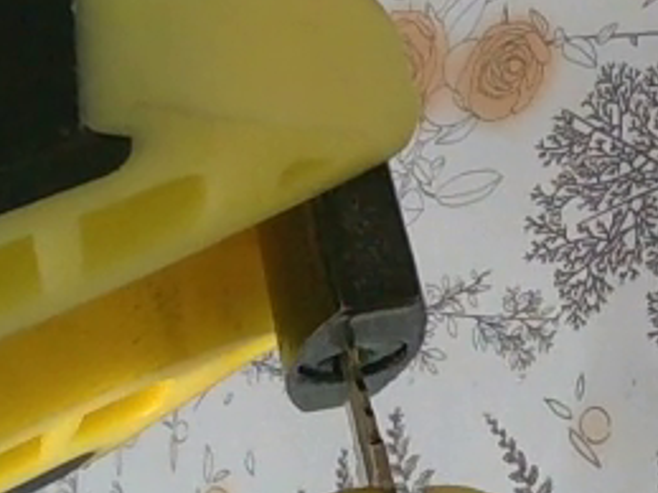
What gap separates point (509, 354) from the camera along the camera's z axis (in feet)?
0.724

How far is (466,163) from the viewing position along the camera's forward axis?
24.4 centimetres

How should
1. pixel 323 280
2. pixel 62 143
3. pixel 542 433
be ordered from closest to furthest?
pixel 62 143 → pixel 323 280 → pixel 542 433

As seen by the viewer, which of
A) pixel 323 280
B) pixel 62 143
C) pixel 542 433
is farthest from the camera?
pixel 542 433

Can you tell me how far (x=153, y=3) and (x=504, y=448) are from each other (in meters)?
0.169

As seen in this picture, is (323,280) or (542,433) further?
(542,433)

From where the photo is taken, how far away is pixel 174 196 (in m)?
0.074

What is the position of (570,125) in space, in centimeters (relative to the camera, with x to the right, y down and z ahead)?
(5.5, -2.7, 22.2)

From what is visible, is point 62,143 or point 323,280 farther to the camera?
point 323,280

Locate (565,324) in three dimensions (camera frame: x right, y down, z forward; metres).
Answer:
(0.051, 0.016, 0.211)

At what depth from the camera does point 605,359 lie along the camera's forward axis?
20.2 centimetres

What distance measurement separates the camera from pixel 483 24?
0.822ft

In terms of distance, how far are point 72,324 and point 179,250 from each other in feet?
0.088

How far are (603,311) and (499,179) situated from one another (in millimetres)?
45

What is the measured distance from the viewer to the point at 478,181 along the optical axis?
24.0cm

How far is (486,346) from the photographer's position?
226 millimetres

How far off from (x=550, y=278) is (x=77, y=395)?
137 mm

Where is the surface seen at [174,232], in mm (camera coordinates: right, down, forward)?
(-12, -1, 78)

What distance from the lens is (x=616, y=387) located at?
199 millimetres

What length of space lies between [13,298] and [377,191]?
3.2 centimetres

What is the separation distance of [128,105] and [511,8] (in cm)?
20.0

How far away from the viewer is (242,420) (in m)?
0.286
